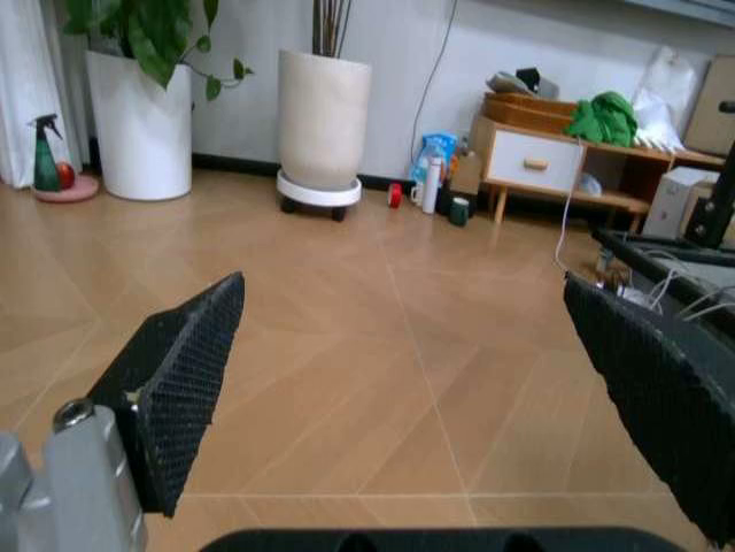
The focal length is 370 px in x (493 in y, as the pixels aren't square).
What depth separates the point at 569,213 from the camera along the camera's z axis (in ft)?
7.744

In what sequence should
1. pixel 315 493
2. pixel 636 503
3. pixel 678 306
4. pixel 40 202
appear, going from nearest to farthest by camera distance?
pixel 315 493 < pixel 636 503 < pixel 678 306 < pixel 40 202

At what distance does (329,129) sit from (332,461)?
3.634ft

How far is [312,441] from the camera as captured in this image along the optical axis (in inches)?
29.08

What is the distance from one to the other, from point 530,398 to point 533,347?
0.212m

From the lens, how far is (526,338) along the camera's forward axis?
1.167 m

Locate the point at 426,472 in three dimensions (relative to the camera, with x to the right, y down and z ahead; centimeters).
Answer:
(12.2, 28.4, 72.7)

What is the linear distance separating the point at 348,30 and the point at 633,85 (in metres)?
1.692

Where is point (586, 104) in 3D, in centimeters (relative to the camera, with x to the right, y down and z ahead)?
(121.8, -71.6, 202.7)

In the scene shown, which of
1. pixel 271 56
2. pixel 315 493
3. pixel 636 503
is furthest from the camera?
pixel 271 56

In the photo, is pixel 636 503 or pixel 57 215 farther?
pixel 57 215

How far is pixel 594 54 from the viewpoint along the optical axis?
210.3 cm

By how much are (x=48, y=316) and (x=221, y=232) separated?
605 mm

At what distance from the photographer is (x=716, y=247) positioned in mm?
1625

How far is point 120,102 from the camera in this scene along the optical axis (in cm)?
142.6

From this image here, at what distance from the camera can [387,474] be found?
70.6 centimetres

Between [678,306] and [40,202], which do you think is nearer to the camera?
[678,306]

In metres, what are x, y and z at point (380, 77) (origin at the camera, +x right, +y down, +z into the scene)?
(0.088, -0.819, 2.026)

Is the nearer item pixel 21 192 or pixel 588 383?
pixel 588 383

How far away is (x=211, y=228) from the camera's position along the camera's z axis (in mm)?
1454

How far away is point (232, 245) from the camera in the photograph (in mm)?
1359

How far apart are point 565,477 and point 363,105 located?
50.36 inches

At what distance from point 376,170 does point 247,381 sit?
5.011 ft
